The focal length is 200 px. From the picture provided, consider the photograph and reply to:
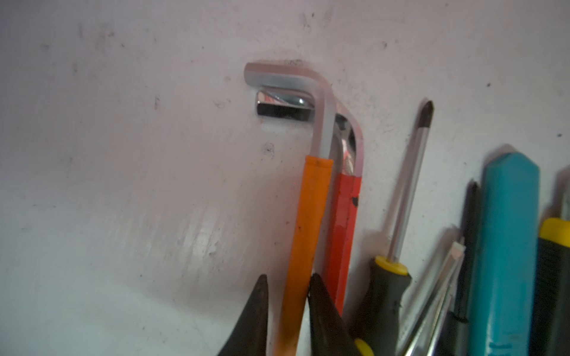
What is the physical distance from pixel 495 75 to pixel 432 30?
1.54 inches

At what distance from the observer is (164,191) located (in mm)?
94

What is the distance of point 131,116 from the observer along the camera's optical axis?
3.51 inches

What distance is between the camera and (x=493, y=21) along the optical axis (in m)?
0.095

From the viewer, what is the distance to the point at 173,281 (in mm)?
99

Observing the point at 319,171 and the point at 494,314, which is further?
the point at 494,314

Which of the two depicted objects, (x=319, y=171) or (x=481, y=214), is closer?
(x=319, y=171)

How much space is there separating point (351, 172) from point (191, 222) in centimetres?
7.9

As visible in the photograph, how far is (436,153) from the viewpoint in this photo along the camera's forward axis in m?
0.101

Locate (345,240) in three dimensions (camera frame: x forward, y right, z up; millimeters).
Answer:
(92, 27, -28)

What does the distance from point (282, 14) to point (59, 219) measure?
134mm

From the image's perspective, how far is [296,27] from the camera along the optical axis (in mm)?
90

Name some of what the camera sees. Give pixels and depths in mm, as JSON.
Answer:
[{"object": "red hex key", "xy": [343, 215], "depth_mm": 91}, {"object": "orange hex key", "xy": [305, 222], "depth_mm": 80}]

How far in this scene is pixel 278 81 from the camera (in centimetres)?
8.5

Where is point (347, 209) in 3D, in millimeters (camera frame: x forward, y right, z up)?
(91, 28, -15)

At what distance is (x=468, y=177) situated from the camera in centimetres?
10.3

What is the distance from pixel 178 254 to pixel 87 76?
0.084 metres
